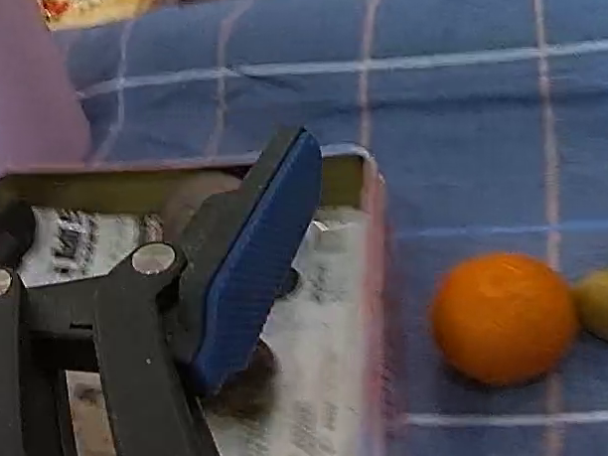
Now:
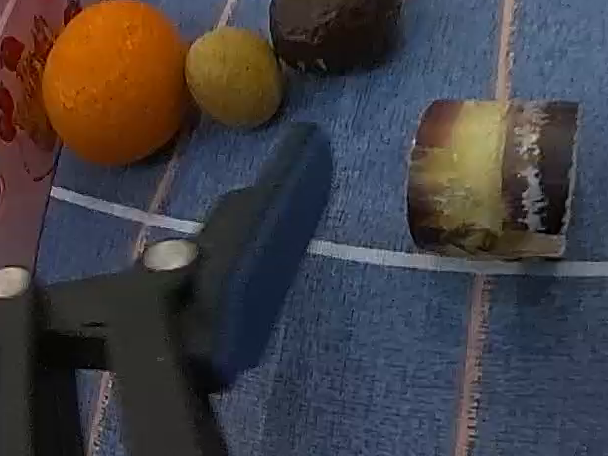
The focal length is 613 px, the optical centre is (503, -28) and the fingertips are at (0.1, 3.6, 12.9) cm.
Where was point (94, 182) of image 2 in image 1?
[466, 403]
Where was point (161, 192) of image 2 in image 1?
[555, 397]
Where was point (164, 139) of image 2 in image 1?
[559, 357]
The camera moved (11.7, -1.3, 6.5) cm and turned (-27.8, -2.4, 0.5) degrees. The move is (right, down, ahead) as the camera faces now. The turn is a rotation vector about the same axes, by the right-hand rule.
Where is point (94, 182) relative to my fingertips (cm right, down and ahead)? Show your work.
Match in image 1: (466, 403)
Lens distortion: too large to triangulate
Estimated depth: about 14.1 cm
Right of the camera: about -11.9 cm
Down from the camera: about 6.1 cm
From the fingertips = (right, down, depth) - fingertips = (-11.9, 6.1, 14.1) - (0.1, 3.6, 12.9) = (-12.0, 2.5, 1.2) cm
If I closed now, would that point be between the fingertips? no
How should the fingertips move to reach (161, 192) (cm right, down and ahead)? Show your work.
Match in image 1: (555, 397)
Lens distortion: too large to triangulate
Estimated depth: about 13.8 cm
Right of the camera: about -9.2 cm
Down from the camera: about 5.9 cm
From the fingertips = (right, down, depth) - fingertips = (-9.2, 5.9, 13.8) - (0.1, 3.6, 12.9) = (-9.3, 2.3, 0.9) cm
If I closed now, would that point be between the fingertips? no
